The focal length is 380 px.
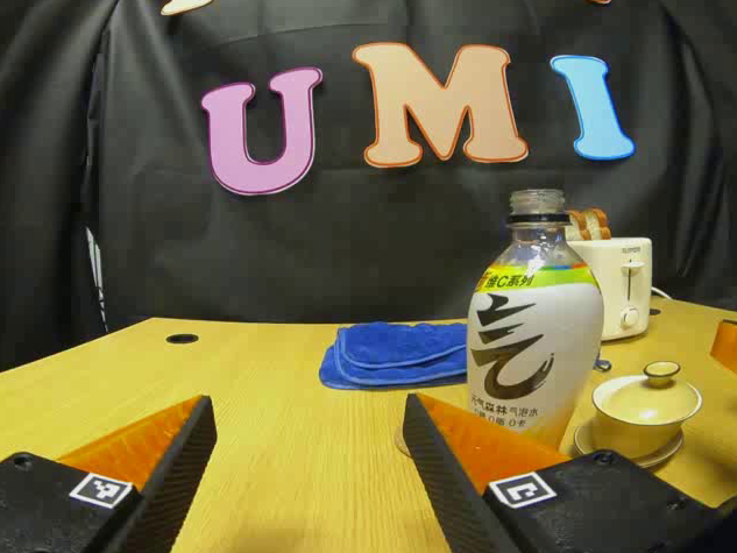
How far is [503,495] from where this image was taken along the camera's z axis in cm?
7.0

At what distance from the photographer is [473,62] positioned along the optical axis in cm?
67.0

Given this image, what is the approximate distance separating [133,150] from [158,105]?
0.13 metres

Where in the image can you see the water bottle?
(534,323)

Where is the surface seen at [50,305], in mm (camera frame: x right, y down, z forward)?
(-692, 100, 605)

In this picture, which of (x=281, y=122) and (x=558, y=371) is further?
(x=281, y=122)

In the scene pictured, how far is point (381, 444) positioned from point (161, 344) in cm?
40.4

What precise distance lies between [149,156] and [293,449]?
0.72 m

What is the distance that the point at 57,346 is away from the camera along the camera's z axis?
2.054 ft

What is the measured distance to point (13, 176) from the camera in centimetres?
51.9

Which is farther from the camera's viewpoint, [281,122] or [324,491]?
[281,122]

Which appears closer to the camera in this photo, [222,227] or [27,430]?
[27,430]

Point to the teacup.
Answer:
(645, 409)

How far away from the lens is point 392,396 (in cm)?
36.2

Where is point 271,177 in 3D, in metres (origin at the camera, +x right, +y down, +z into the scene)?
(-0.190, -0.223, 0.699)

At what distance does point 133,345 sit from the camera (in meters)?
0.49

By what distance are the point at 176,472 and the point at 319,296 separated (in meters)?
0.65

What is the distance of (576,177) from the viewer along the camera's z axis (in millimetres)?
713

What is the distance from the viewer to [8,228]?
52.8cm
